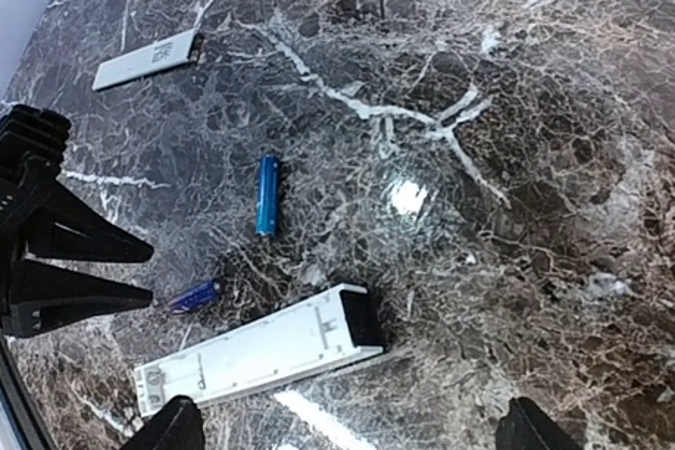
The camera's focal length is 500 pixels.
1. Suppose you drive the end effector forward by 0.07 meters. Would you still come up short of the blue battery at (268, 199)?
yes
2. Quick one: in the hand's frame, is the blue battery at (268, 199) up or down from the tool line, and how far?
It's 3.6 centimeters down.
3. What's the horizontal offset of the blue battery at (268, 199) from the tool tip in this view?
That's 4.3 centimeters to the left.
